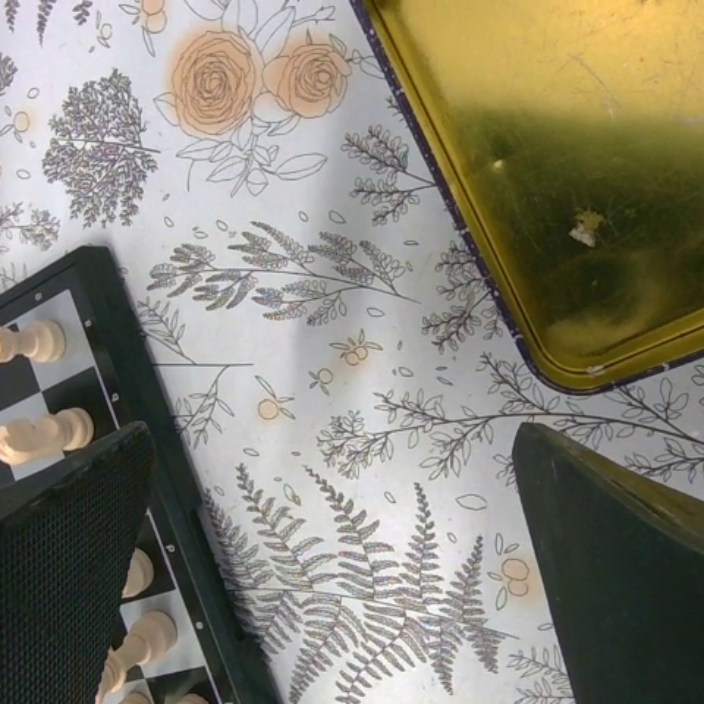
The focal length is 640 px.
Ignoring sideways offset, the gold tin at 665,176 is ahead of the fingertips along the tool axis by 80 mm.
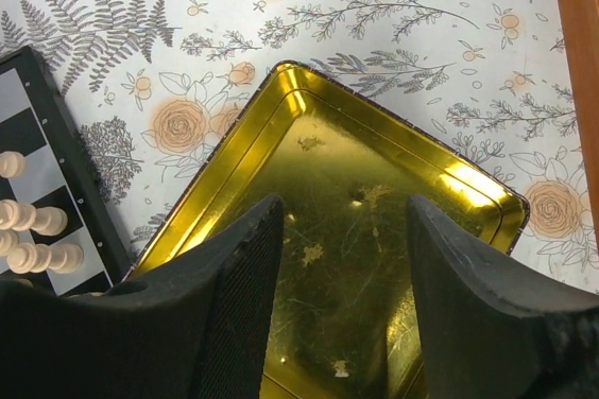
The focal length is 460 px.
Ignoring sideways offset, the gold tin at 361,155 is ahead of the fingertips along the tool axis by 115 mm.
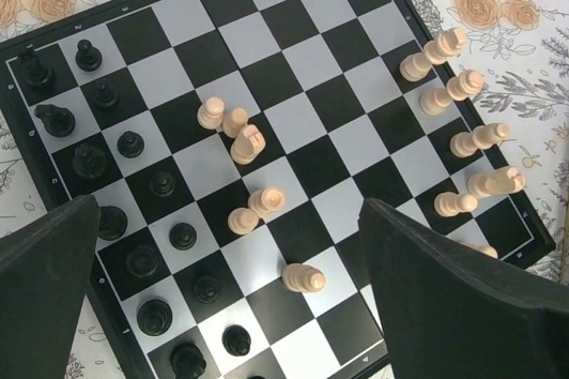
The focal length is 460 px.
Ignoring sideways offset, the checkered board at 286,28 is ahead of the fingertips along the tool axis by 182 mm.
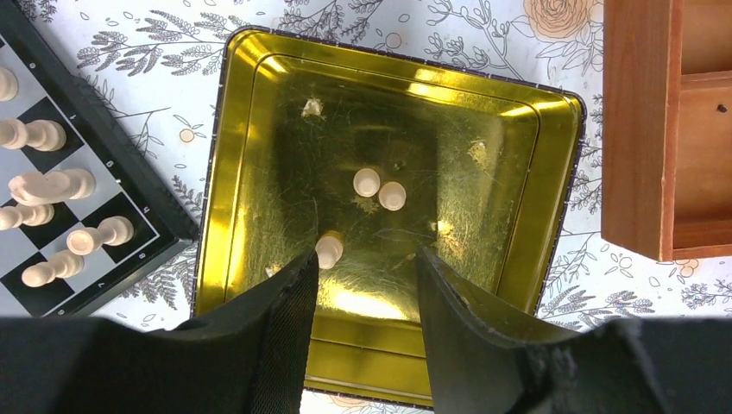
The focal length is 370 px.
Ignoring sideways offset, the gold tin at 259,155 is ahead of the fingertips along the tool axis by 85 mm.
